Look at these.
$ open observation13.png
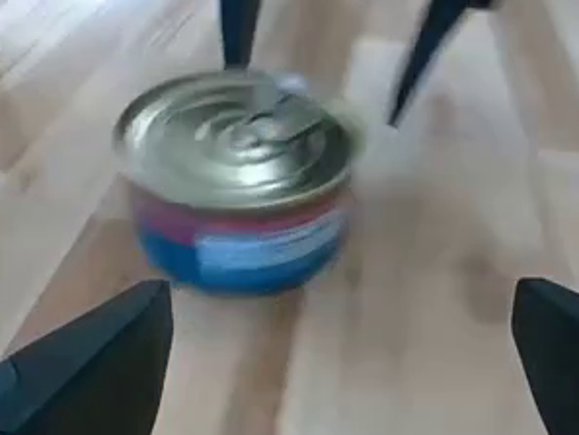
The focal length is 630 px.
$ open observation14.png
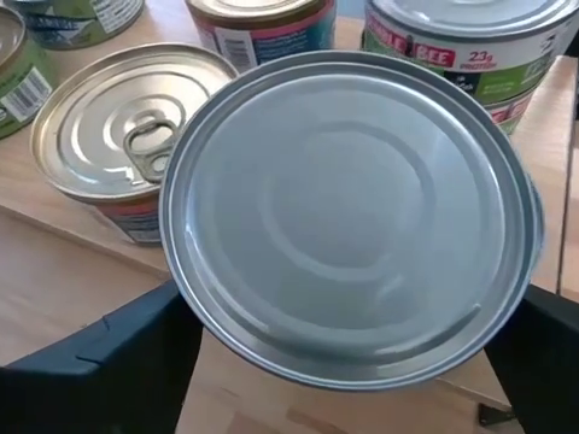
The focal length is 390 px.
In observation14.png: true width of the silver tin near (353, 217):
7.9 centimeters
